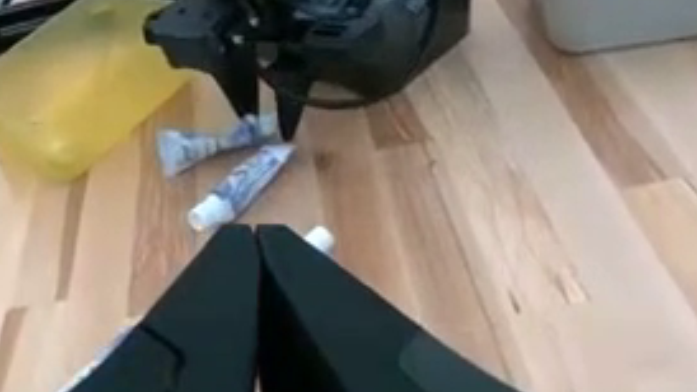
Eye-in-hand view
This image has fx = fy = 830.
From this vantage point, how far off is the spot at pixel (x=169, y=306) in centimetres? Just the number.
7.9

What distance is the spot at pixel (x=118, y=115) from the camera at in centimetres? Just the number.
65.2

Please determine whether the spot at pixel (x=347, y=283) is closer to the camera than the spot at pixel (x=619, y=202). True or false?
True.

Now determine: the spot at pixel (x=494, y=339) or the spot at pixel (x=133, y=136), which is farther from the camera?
spot at pixel (x=133, y=136)

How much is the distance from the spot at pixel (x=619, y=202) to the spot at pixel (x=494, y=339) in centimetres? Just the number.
12.7

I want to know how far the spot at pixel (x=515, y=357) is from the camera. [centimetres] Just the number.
46.5

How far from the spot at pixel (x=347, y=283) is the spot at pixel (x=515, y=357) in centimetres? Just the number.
39.3

